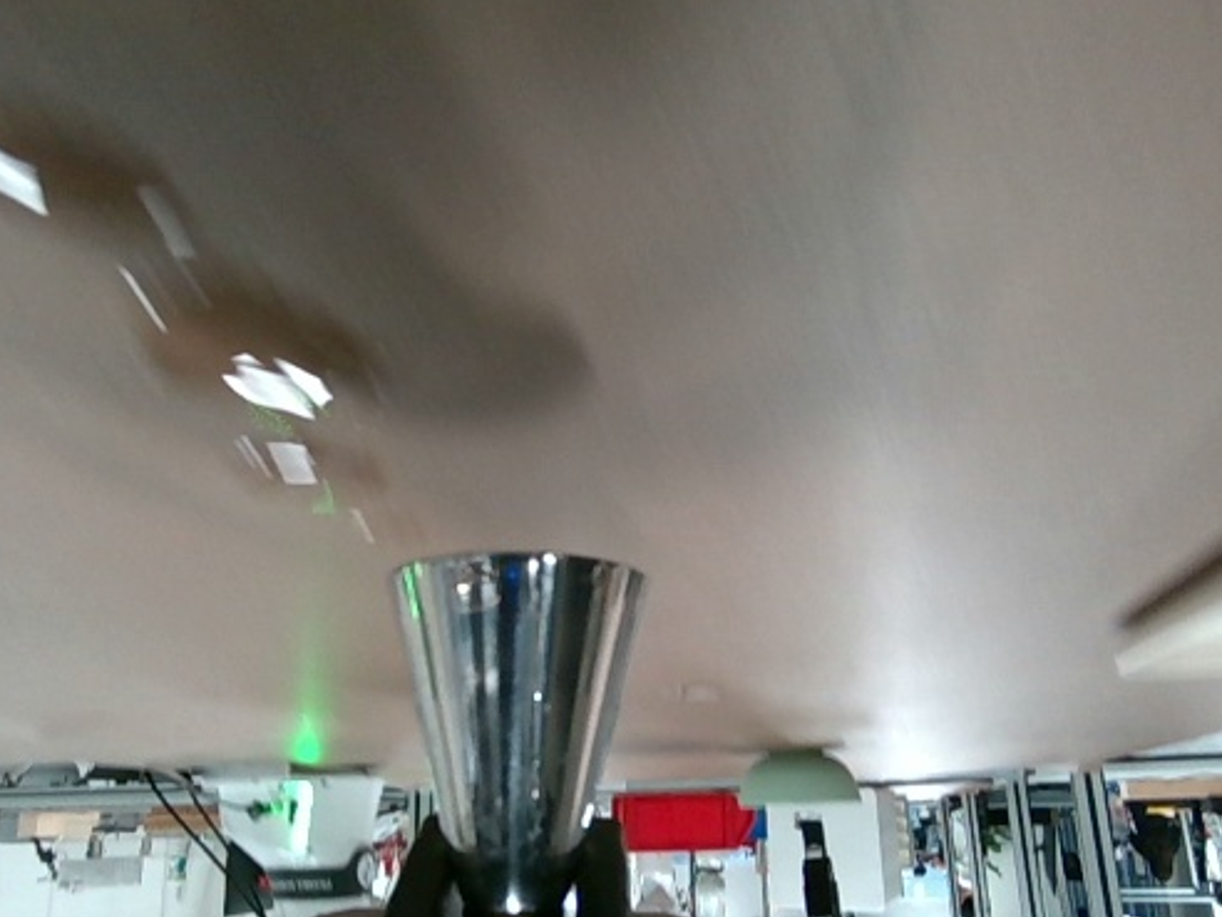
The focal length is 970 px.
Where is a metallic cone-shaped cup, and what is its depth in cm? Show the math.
Pixel: (517, 639)
Opposite edges: (518, 556), (530, 911)
Span in the image = sqrt((530 - 518)^2 + (911 - 556)^2) = 355 px
Physical span: about 5.0 cm
Depth = focal length * physical span / span in the image = 970 * 5.0 / 355 = 13.7 cm
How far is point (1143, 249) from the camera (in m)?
0.117
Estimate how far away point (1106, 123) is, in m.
0.095
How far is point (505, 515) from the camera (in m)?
0.212
